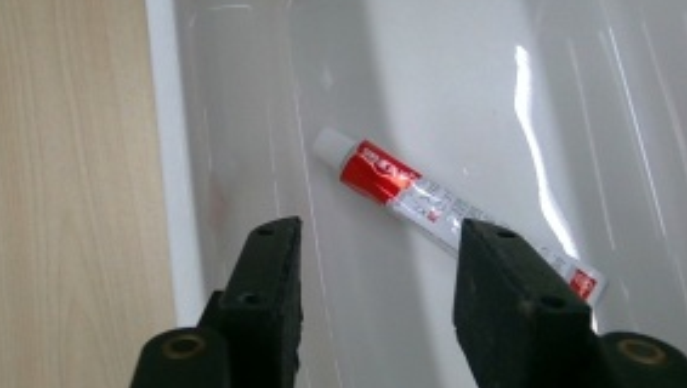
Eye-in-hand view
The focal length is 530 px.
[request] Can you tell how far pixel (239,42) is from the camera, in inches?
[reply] Around 10.2 inches.
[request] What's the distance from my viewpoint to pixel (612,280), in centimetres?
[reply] It's about 22.8 centimetres away.
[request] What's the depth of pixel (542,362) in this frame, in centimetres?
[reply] Roughly 7.2 centimetres.
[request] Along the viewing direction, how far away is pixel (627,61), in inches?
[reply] Depth: 9.7 inches.
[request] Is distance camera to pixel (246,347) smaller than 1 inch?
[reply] no
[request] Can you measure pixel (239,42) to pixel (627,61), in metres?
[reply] roughly 0.181 metres
